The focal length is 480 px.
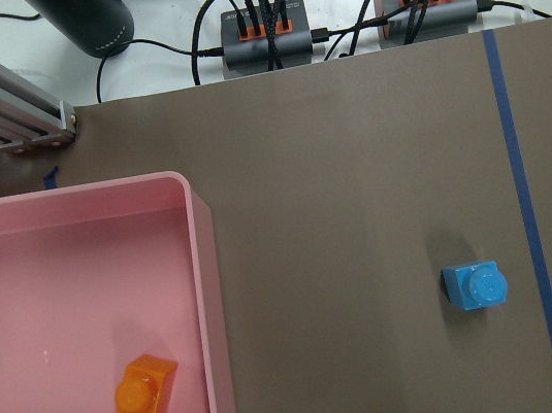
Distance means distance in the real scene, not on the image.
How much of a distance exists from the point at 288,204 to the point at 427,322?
15.1 cm

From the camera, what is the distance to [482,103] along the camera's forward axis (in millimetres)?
405

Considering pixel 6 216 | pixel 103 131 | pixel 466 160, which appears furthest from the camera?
pixel 103 131

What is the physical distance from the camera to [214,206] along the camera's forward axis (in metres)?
0.41

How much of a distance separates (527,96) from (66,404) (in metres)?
0.47

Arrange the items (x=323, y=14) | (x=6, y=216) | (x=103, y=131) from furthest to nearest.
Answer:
(x=323, y=14) > (x=103, y=131) > (x=6, y=216)

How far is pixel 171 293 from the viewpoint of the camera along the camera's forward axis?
409 mm

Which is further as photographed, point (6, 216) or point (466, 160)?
point (466, 160)

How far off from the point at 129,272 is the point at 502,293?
0.973ft

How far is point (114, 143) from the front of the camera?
427 mm

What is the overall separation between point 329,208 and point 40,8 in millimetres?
328

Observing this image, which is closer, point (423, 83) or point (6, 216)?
point (6, 216)

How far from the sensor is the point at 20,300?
0.42 metres

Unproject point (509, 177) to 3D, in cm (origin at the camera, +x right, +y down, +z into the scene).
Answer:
(19.6, -2.4, 39.7)

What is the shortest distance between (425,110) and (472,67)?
0.183ft

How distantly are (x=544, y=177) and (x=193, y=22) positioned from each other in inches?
15.79

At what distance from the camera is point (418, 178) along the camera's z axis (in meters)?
0.40

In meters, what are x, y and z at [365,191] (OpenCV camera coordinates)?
(0.077, -0.013, 0.406)

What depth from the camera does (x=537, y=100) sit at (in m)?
0.40

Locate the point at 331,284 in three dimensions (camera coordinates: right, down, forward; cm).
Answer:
(4.7, 6.6, 40.0)

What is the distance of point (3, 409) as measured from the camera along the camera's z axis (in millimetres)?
410

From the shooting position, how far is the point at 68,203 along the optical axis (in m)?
0.35

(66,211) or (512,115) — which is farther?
(512,115)
